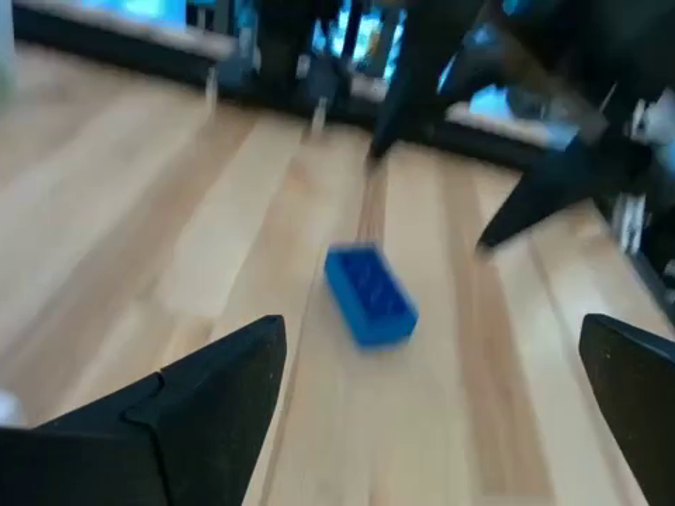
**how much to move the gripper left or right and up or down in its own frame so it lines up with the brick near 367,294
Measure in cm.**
It's 2.9cm to the left and 5.2cm down in the gripper's frame.

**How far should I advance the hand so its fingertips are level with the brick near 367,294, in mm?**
137mm along the approach axis.

